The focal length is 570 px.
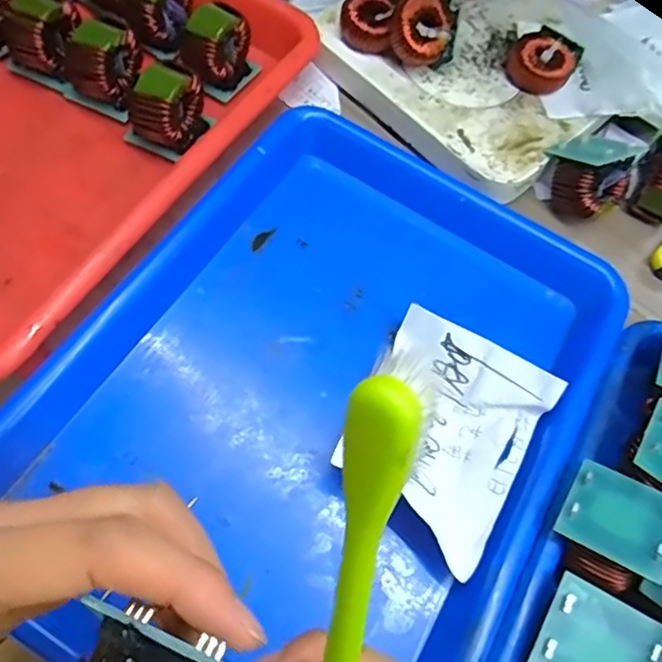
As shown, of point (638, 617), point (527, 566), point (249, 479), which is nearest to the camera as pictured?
point (638, 617)

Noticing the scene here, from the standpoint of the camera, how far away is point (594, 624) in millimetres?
246

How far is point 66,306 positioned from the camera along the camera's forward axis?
11.77 inches

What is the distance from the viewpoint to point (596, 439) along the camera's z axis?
306 mm

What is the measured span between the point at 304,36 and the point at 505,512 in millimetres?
337

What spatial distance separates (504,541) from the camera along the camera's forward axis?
28.0 centimetres

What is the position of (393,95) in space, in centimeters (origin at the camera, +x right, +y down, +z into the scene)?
(4.4, -16.5, 40.2)

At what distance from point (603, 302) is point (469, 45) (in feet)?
0.741

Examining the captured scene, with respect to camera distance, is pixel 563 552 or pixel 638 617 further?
pixel 563 552

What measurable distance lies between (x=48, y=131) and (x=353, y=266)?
0.737 feet

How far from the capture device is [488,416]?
323 mm

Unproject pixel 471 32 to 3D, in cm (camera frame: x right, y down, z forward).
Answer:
(10.8, -23.0, 44.1)

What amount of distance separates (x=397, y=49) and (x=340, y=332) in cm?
20.6

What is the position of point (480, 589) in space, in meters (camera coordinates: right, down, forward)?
(0.071, 0.122, 0.270)

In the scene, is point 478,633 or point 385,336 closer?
point 478,633

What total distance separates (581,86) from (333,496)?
1.140 ft

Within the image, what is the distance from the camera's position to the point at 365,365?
1.099 ft

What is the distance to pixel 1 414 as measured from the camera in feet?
0.903

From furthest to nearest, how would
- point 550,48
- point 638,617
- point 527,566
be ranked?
point 550,48 > point 527,566 > point 638,617

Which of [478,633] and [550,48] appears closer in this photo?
[478,633]

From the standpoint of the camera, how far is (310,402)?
32.4 centimetres

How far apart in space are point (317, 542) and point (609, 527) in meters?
0.140

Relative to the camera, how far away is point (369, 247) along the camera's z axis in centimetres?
37.0
